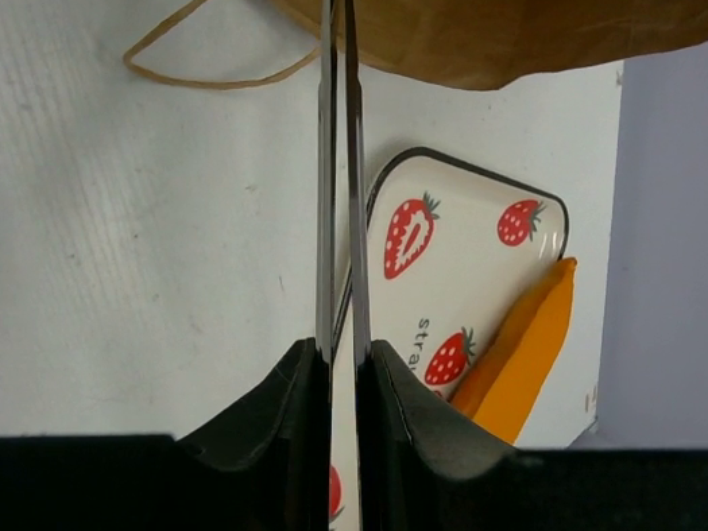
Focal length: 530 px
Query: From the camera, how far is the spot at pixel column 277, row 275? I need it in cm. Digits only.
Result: 32.0
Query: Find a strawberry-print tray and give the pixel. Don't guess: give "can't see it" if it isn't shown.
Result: column 445, row 229
